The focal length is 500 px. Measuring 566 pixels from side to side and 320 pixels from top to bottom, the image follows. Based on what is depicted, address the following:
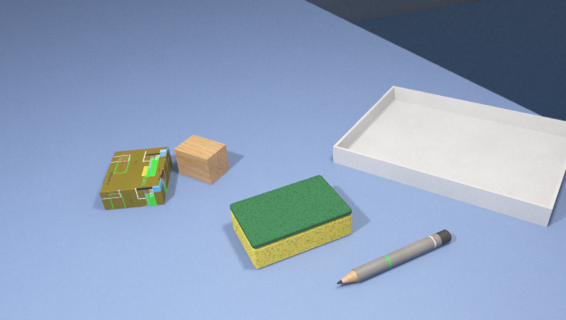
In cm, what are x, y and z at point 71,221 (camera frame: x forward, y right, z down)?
(57.0, -24.1, 7.0)

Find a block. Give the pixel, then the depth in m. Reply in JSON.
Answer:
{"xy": [202, 159], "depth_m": 0.590}

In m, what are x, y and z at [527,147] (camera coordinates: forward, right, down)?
(0.622, 0.305, -0.015)

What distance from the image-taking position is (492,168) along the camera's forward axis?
1.942ft

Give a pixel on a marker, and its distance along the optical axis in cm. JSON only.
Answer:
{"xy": [396, 257], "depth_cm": 47.4}

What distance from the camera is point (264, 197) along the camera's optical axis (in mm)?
528

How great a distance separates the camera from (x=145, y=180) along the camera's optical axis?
0.58 metres

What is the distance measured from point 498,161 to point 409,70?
0.917 feet

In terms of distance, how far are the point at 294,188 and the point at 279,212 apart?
0.04 metres

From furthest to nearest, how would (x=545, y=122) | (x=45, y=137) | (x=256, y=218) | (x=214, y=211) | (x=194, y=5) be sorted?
(x=194, y=5) > (x=45, y=137) > (x=545, y=122) > (x=214, y=211) > (x=256, y=218)

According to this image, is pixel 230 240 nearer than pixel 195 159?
Yes

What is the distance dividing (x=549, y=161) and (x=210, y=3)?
2.899 feet

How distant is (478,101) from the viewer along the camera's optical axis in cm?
73.2

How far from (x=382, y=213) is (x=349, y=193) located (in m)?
0.05

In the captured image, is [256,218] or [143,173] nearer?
[256,218]

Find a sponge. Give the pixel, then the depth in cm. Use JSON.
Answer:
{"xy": [290, 220], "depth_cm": 49.5}

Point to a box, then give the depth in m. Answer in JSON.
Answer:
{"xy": [137, 179], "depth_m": 0.582}

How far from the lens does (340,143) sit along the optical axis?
0.63 metres

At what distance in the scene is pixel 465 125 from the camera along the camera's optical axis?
674 millimetres

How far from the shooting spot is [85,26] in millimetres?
1137

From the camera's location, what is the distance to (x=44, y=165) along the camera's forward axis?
67.1cm
